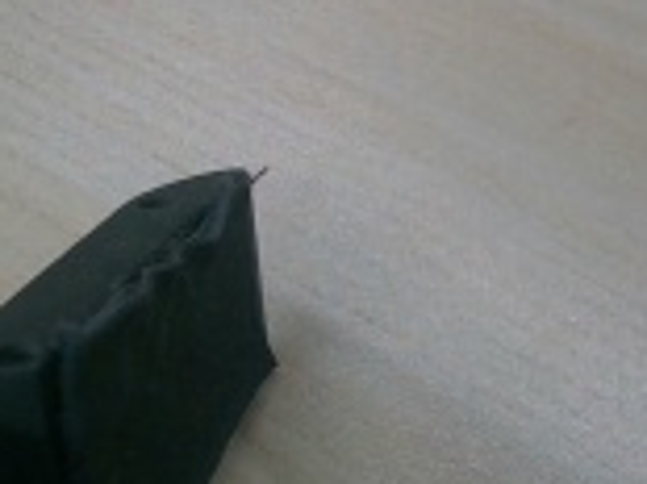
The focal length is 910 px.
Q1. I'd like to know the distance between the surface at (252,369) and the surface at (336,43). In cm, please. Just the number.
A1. 4.9

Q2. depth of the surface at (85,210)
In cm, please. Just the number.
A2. 12.3

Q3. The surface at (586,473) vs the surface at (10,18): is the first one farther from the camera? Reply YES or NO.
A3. NO

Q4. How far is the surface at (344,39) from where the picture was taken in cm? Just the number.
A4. 12.5

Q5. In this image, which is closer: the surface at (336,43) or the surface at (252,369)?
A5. surface at (252,369)

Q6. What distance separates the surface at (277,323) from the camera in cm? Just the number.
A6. 11.1

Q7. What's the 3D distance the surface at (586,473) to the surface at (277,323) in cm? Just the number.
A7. 3.9

